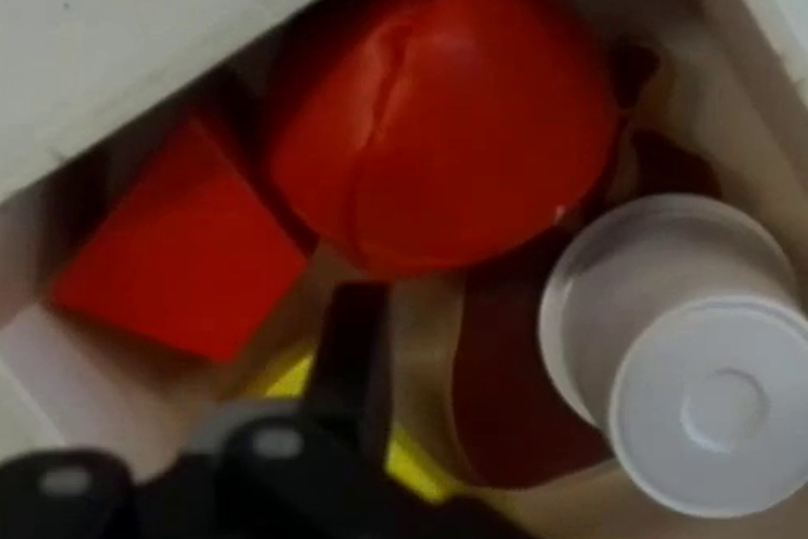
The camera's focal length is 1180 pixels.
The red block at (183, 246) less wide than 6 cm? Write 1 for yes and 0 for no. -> 1
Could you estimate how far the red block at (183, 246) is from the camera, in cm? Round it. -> It's roughly 19 cm from the lens.
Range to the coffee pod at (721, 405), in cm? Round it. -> I'd estimate 18 cm.
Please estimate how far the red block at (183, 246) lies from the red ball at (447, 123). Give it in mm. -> I get 48 mm.
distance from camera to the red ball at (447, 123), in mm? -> The depth is 182 mm.
